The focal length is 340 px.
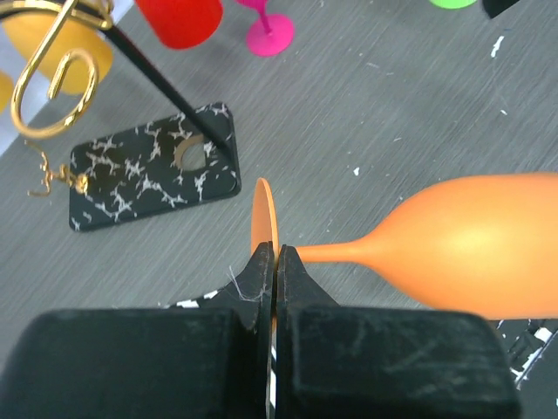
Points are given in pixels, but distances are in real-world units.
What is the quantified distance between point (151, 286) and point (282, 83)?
13.13 inches

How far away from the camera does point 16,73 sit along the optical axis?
1.816ft

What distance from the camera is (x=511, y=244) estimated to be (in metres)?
0.14

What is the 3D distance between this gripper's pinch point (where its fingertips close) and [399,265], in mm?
60

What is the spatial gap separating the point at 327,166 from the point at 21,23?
1.164 feet

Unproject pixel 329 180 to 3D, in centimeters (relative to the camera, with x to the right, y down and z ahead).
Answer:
(6.3, -3.9, 43.1)

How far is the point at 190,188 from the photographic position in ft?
1.49

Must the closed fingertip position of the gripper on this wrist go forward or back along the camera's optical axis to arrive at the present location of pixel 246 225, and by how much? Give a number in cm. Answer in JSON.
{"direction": "forward", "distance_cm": 29.4}

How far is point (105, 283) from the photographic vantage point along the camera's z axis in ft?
1.55

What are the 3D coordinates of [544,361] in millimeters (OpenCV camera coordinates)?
(259, 147, 330)

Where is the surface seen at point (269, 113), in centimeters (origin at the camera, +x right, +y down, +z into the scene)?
(-1.3, -13.6, 47.6)

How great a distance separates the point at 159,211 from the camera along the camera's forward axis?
1.523 feet

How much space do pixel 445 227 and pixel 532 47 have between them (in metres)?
0.41

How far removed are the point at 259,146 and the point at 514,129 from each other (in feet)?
1.02

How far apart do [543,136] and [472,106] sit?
8.2cm

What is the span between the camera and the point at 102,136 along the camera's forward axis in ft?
1.77

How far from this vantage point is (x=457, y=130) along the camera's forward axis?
40.8 centimetres

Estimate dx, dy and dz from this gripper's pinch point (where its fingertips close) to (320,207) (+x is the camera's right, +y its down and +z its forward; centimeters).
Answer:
(5.3, -2.2, 27.6)

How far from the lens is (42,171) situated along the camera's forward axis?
553mm

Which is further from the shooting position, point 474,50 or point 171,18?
point 474,50

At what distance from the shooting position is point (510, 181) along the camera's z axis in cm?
15.4

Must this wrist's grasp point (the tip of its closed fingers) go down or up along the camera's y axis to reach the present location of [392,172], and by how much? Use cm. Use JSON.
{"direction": "up", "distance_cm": 6.4}

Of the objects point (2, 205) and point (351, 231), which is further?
point (2, 205)

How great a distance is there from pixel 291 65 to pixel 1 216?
0.52 metres

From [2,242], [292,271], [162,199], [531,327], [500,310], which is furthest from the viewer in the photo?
[2,242]

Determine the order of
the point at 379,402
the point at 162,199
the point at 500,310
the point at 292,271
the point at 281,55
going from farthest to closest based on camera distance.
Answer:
the point at 281,55, the point at 162,199, the point at 500,310, the point at 292,271, the point at 379,402

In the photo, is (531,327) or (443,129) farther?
(443,129)
